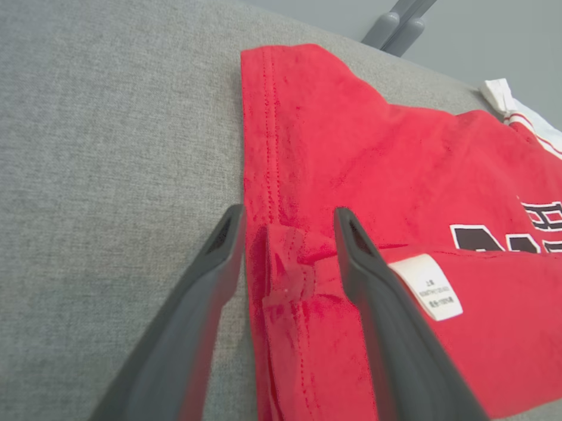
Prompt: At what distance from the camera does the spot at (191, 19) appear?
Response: 16.0 cm

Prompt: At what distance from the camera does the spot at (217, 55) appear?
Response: 15.9 cm

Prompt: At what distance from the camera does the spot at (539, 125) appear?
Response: 27.6 cm

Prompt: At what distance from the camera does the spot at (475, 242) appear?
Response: 18.6 cm

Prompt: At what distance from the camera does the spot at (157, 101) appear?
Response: 13.8 cm

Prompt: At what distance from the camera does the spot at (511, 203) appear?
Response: 21.0 cm

